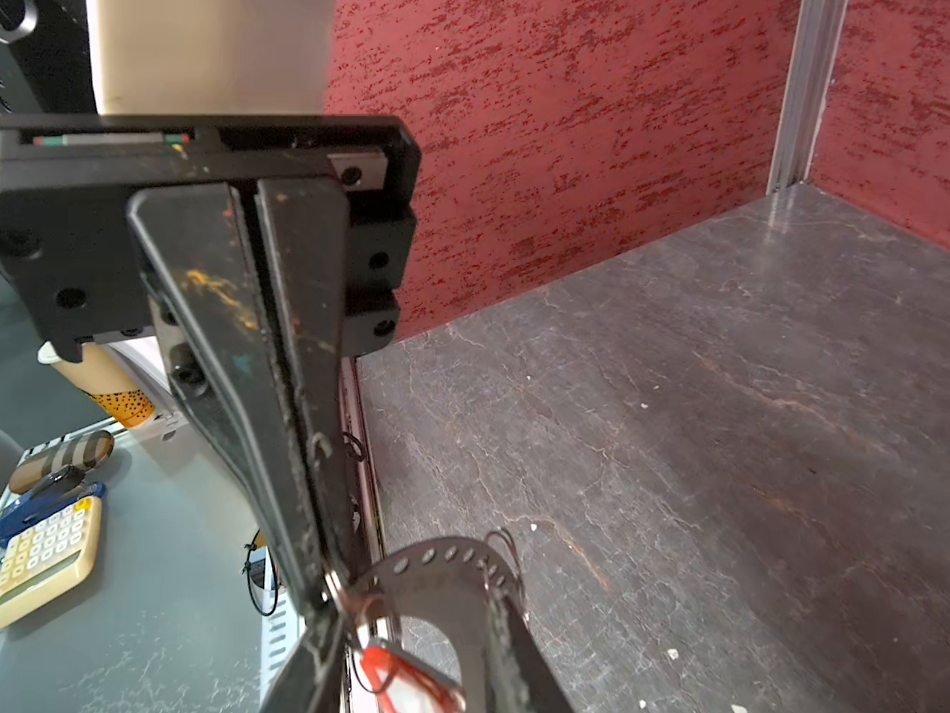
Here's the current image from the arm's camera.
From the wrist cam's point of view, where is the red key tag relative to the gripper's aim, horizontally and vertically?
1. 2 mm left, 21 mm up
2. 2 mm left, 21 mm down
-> 2
